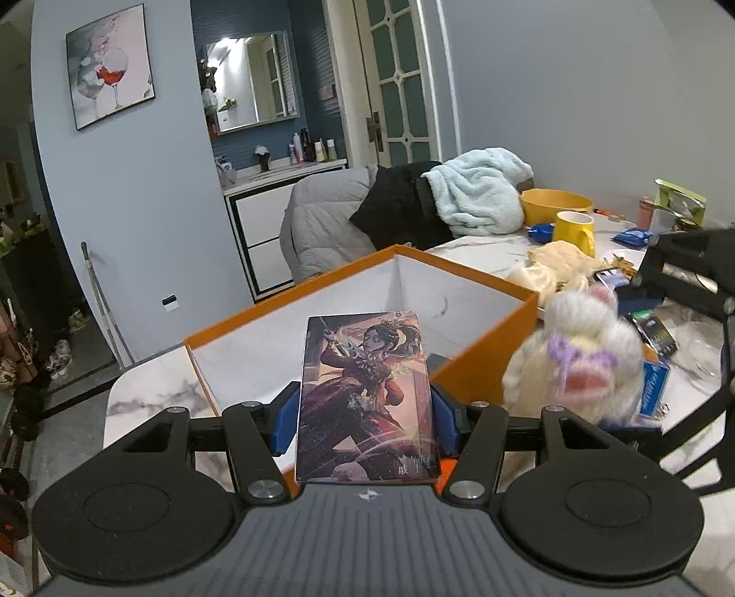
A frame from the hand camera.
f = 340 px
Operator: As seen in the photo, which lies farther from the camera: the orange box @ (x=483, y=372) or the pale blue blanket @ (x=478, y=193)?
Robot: pale blue blanket
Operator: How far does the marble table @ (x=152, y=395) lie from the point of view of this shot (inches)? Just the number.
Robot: 16.3
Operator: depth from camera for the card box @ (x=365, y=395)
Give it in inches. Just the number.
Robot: 5.3
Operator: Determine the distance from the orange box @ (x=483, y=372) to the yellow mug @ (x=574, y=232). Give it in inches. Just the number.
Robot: 17.3
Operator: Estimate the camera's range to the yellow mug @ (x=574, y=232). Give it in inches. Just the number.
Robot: 21.3
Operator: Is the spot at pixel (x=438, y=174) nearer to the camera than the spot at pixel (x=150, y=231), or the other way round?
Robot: spot at pixel (x=438, y=174)
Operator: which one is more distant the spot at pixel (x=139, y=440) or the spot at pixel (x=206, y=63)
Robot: spot at pixel (x=206, y=63)
